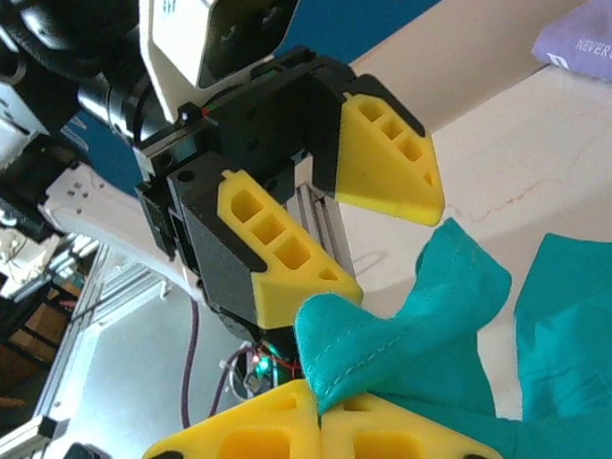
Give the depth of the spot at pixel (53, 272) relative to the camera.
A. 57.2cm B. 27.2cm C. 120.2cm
C. 120.2cm
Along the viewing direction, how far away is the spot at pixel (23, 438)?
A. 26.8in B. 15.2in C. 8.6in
A. 26.8in
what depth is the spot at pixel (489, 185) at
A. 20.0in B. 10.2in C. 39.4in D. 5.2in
A. 20.0in
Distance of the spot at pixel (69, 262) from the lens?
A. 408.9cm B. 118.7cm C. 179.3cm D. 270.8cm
B. 118.7cm
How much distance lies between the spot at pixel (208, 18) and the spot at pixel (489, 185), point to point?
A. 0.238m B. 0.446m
B. 0.446m
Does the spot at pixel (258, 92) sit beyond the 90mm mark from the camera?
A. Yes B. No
A. Yes
